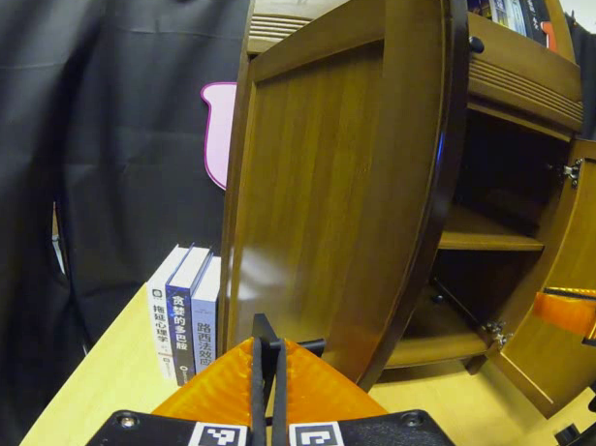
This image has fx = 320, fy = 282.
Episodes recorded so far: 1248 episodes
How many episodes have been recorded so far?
1248 episodes have been recorded so far.

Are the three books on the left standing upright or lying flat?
They are standing upright.

Pixel (391, 52) — depth? Use centimeters.
approx. 10.2 cm

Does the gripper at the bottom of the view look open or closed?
The gripper looks closed, with its two fingers close together.

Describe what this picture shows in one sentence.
A gripper with orange fingers is in front of a brown wooden cabinet on a light yellow surface, with three books standing beside it and dark fabric hanging behind.

